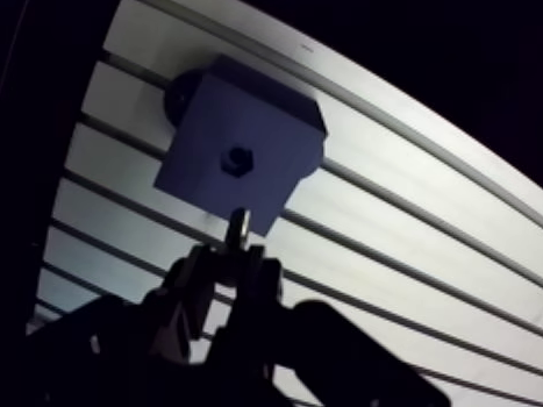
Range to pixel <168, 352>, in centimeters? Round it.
12 cm.
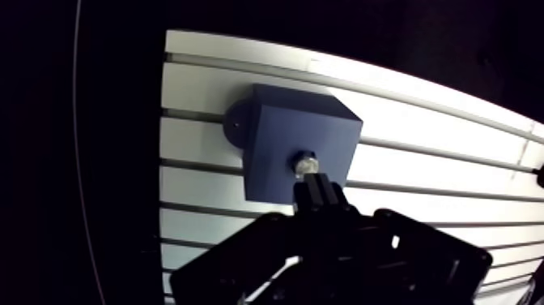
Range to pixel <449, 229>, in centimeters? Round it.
37 cm.
